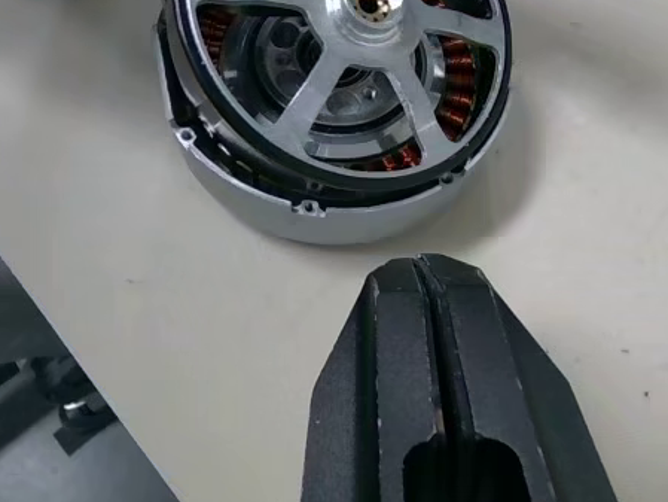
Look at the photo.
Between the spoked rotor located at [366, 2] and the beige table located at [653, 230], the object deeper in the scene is the beige table.
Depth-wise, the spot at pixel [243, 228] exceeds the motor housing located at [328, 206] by 2.2 cm.
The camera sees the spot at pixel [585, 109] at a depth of 17.1 cm.
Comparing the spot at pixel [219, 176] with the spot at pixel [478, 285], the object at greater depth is the spot at pixel [219, 176].
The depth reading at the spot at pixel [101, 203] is 15.9 cm.
